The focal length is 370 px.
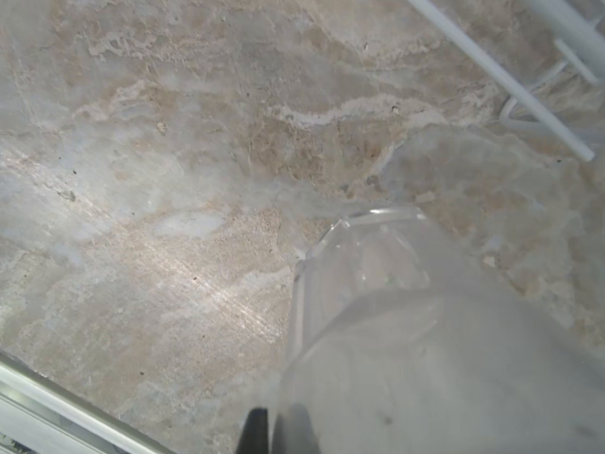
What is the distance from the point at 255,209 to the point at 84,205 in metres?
0.09

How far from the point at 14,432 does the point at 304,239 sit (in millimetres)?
205

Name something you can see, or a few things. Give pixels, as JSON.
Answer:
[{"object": "clear tumbler", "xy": [434, 374]}]

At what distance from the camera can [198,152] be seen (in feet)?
0.62

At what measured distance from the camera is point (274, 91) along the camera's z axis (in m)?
0.19

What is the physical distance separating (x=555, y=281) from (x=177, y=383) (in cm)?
23.0

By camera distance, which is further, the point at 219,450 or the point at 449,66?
the point at 219,450

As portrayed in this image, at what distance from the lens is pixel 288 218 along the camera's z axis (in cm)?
20.1

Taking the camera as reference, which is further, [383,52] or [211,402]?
[211,402]

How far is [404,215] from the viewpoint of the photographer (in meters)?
0.21

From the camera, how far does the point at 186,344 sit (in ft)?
0.69

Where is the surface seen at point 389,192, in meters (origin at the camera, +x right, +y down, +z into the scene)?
(0.046, -0.018, 0.204)

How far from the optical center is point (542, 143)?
0.21 meters

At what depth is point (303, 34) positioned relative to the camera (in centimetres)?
18.1

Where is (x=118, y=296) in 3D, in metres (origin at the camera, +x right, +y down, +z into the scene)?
(-0.104, 0.037, 0.200)

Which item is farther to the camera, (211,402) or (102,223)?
(211,402)

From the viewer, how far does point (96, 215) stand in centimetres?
18.9

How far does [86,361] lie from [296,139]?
168mm
